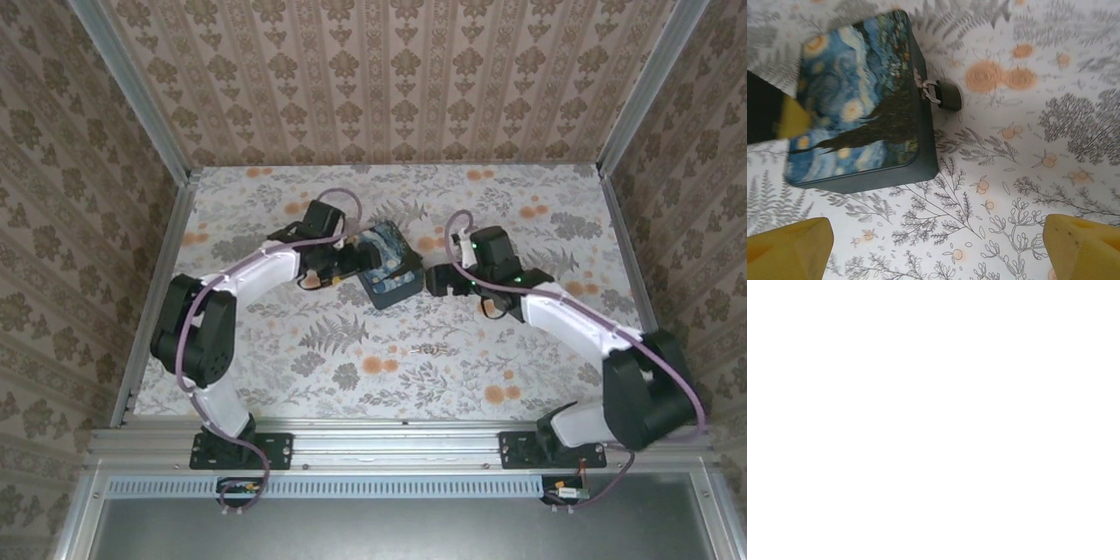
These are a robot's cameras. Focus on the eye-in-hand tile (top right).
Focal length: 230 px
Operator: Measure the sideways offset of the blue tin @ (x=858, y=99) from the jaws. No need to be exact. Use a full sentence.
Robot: Measured sideways from the fingers, the position of the blue tin @ (x=858, y=99) is 3 inches to the left.
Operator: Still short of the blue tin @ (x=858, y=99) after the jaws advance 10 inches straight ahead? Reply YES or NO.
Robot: NO
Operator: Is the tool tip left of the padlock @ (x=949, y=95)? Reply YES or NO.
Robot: YES
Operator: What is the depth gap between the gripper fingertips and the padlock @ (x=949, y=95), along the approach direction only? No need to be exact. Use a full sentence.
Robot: Measured along the approach axis, the fingertips are short of the padlock @ (x=949, y=95) by 7 inches.
